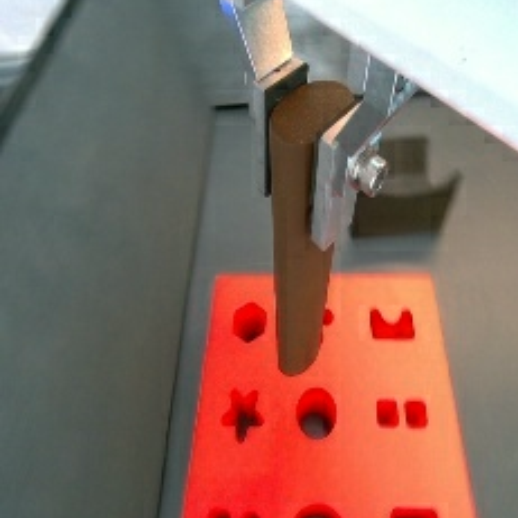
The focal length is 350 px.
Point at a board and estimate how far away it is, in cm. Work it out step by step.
Position in the image: (359, 465)
Endpoints: (198, 414), (456, 414)
Apparent span = 456 - 198 = 258 px
True span ≈ 22.7 cm
Distance from the camera = focal length · true span / apparent span = 350 · 22.7 / 258 = 30.8 cm
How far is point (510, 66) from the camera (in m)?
0.06
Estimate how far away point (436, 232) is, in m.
0.45
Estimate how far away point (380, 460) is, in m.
0.29
